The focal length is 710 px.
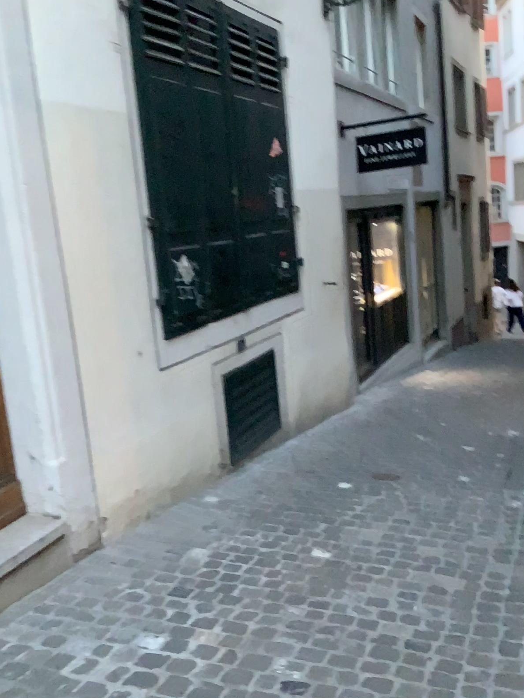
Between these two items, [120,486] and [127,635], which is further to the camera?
[120,486]

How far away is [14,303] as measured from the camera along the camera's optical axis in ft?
10.1

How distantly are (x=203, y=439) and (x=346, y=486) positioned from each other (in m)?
0.92

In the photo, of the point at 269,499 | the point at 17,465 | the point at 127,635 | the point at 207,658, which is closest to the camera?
the point at 207,658

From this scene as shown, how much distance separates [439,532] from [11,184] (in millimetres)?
2598

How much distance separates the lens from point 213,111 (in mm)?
4532

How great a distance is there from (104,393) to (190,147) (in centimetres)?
166

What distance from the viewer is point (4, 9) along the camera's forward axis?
289 cm

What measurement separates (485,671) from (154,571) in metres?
1.45

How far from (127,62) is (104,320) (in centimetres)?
136

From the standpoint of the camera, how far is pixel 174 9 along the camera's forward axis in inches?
160

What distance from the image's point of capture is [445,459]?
4840mm

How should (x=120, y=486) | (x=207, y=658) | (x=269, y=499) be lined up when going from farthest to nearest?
(x=269, y=499), (x=120, y=486), (x=207, y=658)

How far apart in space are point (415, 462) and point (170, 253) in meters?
2.16

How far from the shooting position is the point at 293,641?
2.52m

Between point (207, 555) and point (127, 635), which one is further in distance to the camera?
point (207, 555)

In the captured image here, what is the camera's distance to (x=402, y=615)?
2.71 meters

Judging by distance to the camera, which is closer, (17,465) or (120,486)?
(17,465)

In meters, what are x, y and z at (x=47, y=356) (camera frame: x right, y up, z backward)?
(-0.95, -0.03, -3.14)

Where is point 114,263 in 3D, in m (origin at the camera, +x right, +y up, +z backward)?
(-0.75, 0.43, -3.57)

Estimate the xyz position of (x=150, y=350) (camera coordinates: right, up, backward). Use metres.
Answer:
(-0.61, -0.01, -3.90)

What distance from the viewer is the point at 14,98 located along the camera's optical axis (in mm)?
2946

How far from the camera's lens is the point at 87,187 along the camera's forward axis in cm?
337
